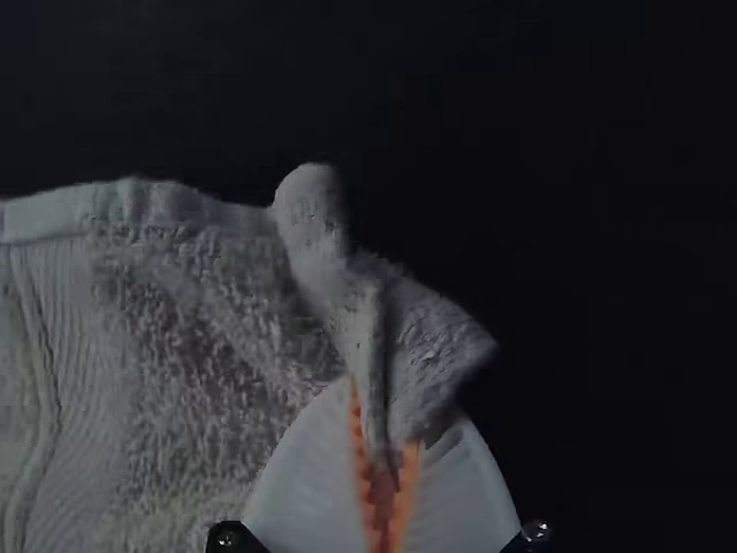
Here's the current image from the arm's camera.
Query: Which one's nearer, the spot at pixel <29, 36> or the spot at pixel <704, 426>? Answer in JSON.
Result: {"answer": "spot at pixel <704, 426>"}
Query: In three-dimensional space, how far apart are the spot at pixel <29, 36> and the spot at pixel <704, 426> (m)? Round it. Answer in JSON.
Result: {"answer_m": 0.21}
